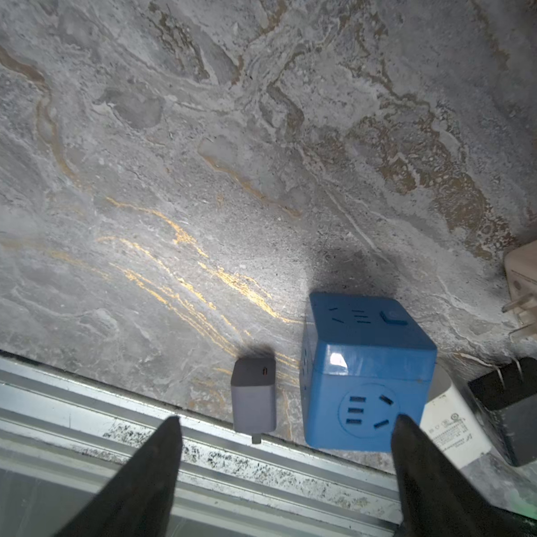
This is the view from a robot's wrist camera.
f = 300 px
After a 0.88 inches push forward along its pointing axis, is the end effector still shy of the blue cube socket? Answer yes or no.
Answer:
Yes.
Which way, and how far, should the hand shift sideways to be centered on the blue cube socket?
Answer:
Right 1.4 inches.
